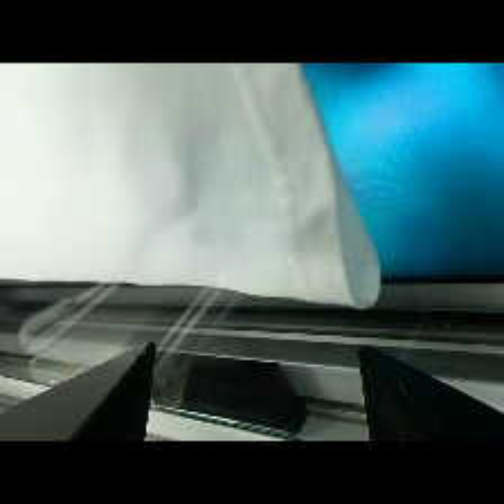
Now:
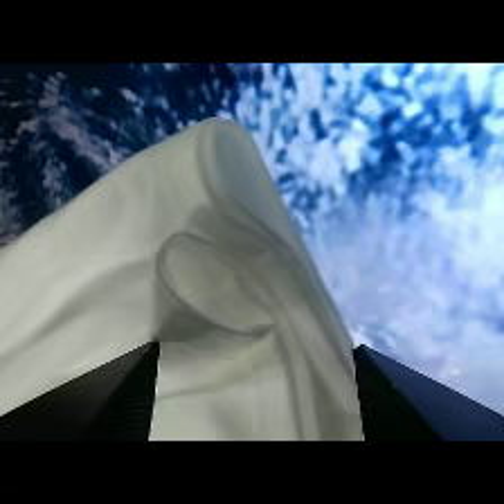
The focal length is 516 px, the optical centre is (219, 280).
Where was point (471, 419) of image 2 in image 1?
on the gripper
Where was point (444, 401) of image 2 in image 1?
on the gripper
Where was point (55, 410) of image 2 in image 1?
on the gripper
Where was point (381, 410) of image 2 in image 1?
on the gripper
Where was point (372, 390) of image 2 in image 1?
on the gripper
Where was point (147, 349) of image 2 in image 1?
on the gripper
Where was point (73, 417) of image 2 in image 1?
on the gripper
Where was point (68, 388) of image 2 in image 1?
on the gripper
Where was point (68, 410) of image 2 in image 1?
on the gripper
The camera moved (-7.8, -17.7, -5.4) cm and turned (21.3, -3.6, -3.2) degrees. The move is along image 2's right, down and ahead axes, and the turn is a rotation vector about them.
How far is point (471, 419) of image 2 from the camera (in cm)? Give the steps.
Match in image 1: it moves with the camera, so can't triangulate
Estimated depth: about 10.8 cm
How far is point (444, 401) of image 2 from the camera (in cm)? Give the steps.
Match in image 1: it moves with the camera, so can't triangulate
Estimated depth: about 11.7 cm
